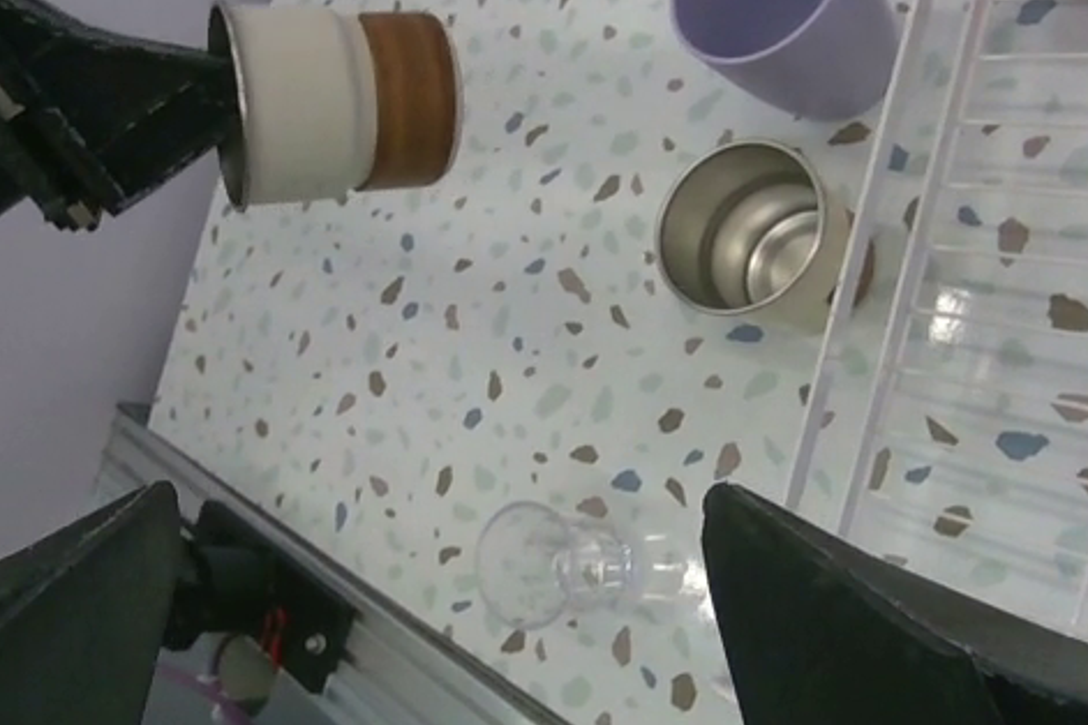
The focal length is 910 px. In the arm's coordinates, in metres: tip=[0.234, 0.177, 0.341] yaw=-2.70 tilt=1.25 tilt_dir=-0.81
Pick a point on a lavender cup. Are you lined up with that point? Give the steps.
Lavender cup: at (781, 8)
Where the gripper would land if it went straight down: (970, 571)
Offset right in the picture: about -0.034 m
Offset up in the picture: about 0.260 m
Picture right, in the arm's axes = (cos(yaw), sin(yaw)) = (cos(-2.70), sin(-2.70)) = (-0.904, -0.427)
Picture up, in the arm's axes = (-sin(yaw), cos(yaw)) = (0.427, -0.904)
Move = offset right * picture right + offset up * picture up = -0.034 * (-0.904, -0.427) + 0.260 * (0.427, -0.904) = (0.142, -0.221) m
Target = tip + move = (0.234, 0.177) + (0.142, -0.221) = (0.376, -0.044) m
Distance to move = sqrt(0.142^2 + (-0.221)^2) = 0.263 m
Lined up (within 0.02 m)? 0.263 >= 0.02, so no
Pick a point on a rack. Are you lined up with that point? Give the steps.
Rack: at (1008, 465)
Where the gripper would land if it went straight down: (970, 571)
Offset right in the picture: about 0.019 m
Offset up in the picture: about 0.043 m
Picture right, in the arm's axes = (cos(yaw), sin(yaw)) = (cos(-2.70), sin(-2.70)) = (-0.904, -0.427)
Picture up, in the arm's axes = (-sin(yaw), cos(yaw)) = (0.427, -0.904)
Move = offset right * picture right + offset up * picture up = 0.019 * (-0.904, -0.427) + 0.043 * (0.427, -0.904) = (0.001, -0.047) m
Target = tip + move = (0.234, 0.177) + (0.001, -0.047) = (0.235, 0.130) m
Distance to move = sqrt(0.001^2 + (-0.047)^2) = 0.047 m
Lined up (within 0.02 m)? 0.047 >= 0.02, so no
